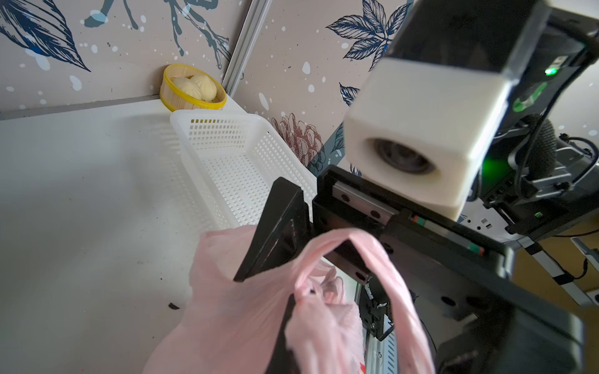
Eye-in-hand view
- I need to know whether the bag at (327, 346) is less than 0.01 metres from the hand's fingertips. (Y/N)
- N
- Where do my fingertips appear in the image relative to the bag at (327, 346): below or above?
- above
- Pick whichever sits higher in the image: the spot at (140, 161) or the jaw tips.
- the spot at (140, 161)
